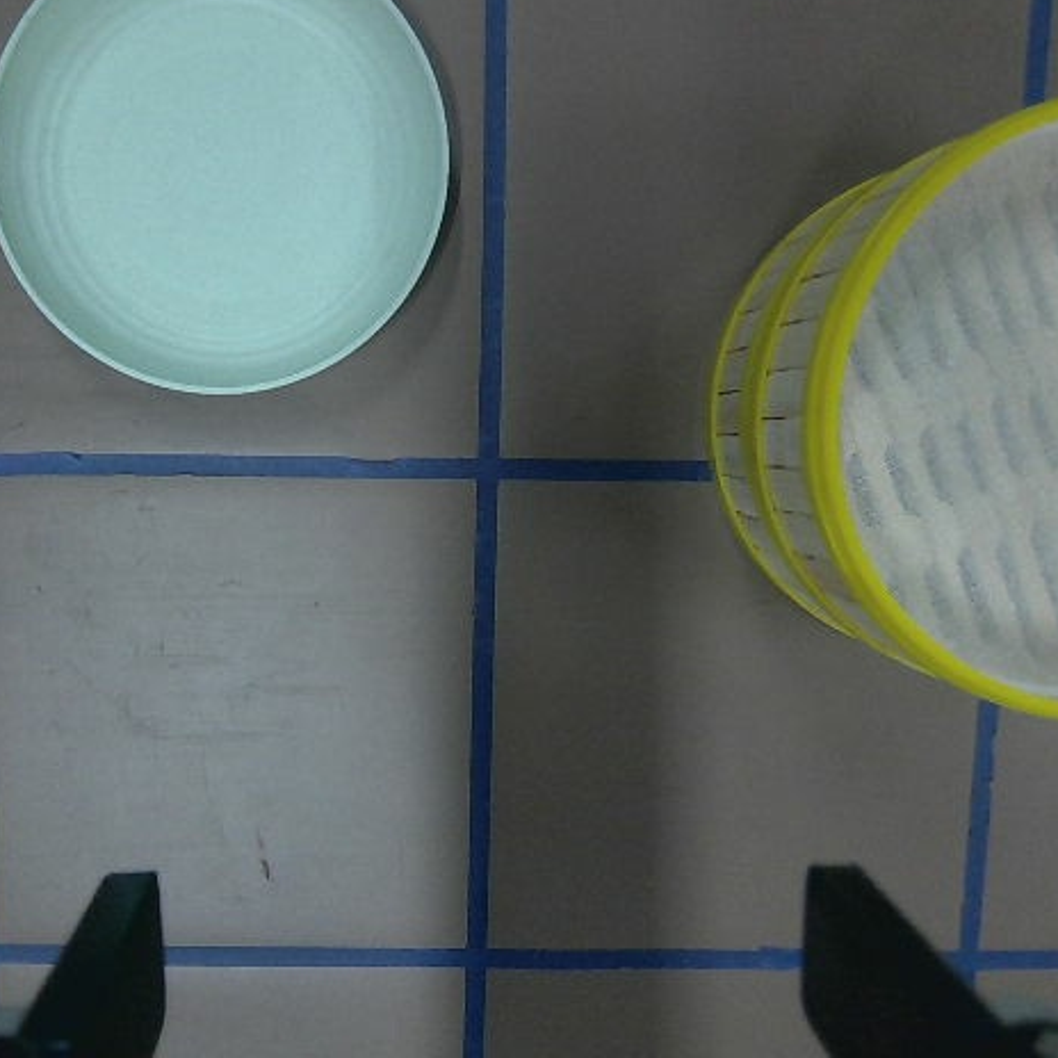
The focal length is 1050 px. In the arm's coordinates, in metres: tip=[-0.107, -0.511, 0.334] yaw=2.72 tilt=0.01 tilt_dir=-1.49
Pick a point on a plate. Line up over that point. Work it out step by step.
Plate: at (217, 135)
Going straight down, the gripper lands at: (425, 569)
Offset right in the picture ≈ -0.091 m
Offset up in the picture ≈ 0.198 m
Picture right, in the arm's axes = (cos(yaw), sin(yaw)) = (cos(2.72), sin(2.72)) = (-0.912, 0.409)
Picture up, in the arm's axes = (-sin(yaw), cos(yaw)) = (-0.409, -0.912)
Move = offset right × picture right + offset up × picture up = -0.091 × (-0.912, 0.409) + 0.198 × (-0.409, -0.912) = (0.002, -0.218) m
New position = tip + move = (-0.107, -0.511) + (0.002, -0.218) = (-0.105, -0.729) m
Distance to move = √(0.002² + (-0.218)²) = 0.218 m
Already lined up (within 0.02 m)? 0.218 ≥ 0.02, so no
